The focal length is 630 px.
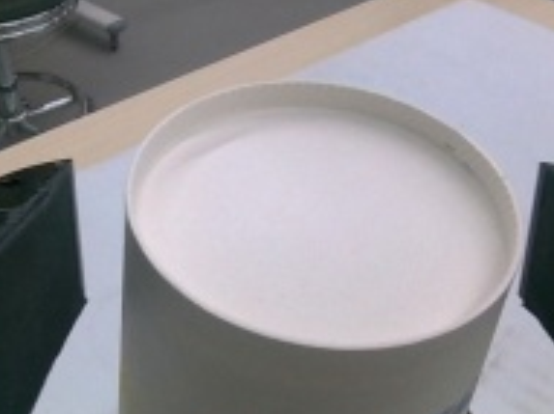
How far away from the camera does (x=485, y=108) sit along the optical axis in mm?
467

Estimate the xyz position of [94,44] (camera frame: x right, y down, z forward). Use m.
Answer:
(-0.519, -0.461, 1.752)

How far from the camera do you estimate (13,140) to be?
122.6 centimetres

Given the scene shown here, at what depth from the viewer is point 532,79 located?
1.662 ft

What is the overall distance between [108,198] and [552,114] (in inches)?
12.78

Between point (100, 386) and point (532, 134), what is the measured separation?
334mm

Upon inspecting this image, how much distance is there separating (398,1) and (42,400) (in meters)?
0.523

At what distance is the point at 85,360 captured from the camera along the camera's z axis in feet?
0.935

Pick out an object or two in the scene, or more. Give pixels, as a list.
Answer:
- cup (323, 282)

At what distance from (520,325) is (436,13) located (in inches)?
14.06

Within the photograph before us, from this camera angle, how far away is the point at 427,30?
0.556 meters

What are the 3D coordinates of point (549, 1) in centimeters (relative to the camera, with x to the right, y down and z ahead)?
(28.2, -21.4, 65.9)

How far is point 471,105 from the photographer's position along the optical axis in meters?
0.470

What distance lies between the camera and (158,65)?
1.699 metres

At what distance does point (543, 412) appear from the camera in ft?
0.940
